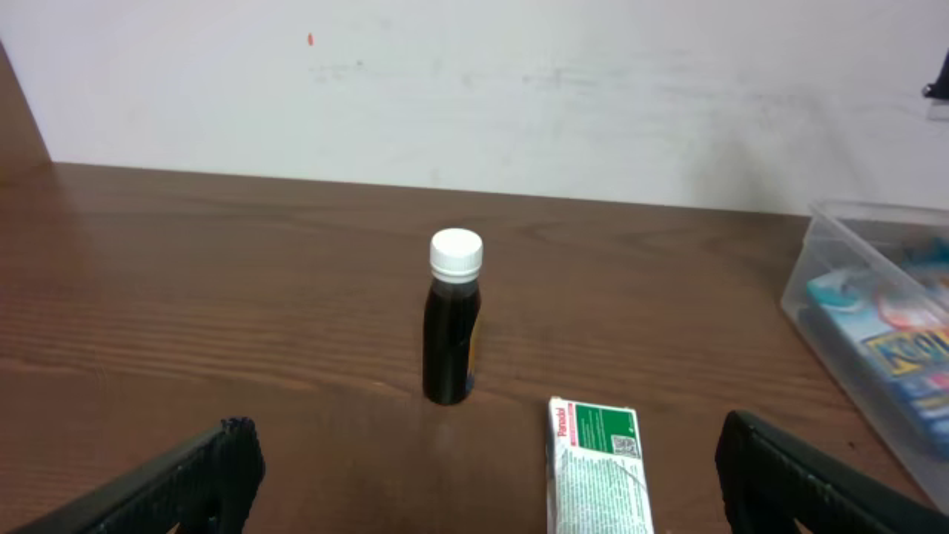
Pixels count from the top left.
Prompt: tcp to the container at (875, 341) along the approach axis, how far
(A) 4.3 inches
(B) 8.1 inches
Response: B

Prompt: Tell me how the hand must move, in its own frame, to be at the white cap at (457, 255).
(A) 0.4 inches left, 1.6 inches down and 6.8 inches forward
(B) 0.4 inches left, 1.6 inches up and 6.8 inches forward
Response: A

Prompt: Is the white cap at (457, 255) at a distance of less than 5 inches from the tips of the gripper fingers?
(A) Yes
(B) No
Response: B

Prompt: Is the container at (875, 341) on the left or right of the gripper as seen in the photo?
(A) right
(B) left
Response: A

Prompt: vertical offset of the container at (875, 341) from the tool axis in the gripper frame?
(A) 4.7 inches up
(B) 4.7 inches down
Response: B

